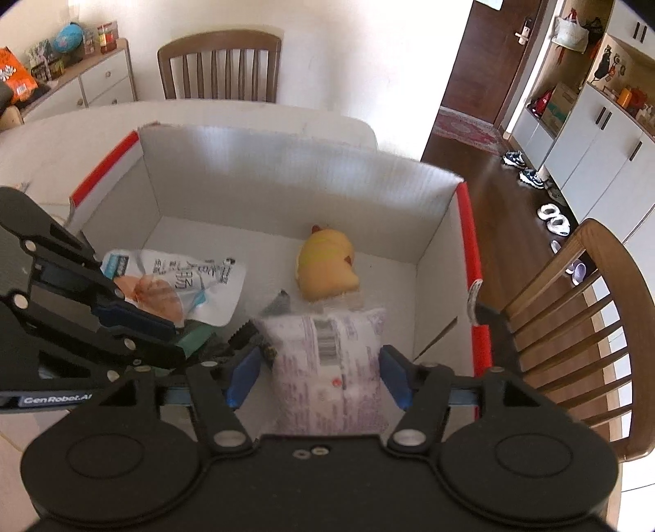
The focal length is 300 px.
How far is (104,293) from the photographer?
136 millimetres

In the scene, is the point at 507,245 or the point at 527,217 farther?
the point at 527,217

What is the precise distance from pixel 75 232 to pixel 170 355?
0.12m

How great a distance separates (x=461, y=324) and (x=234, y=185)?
207mm

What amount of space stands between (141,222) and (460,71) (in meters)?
2.80

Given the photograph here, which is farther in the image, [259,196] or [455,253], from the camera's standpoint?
[259,196]

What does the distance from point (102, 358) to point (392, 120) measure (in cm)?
120.5

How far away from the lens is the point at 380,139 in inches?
44.53

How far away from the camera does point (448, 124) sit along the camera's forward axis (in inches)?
82.92

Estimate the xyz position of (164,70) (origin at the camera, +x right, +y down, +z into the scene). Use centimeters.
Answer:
(-55.7, -74.7, 78.7)

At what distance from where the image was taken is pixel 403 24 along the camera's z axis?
0.72 meters

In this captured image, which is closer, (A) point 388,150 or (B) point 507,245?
(A) point 388,150

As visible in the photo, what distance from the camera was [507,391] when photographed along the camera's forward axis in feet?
0.25

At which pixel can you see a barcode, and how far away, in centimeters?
[332, 360], 12.8 centimeters

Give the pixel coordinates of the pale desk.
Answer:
[62,135]

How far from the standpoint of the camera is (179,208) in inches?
10.92

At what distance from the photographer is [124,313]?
0.466 feet

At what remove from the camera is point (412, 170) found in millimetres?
206

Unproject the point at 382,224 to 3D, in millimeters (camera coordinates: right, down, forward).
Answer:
(52, -48, 253)
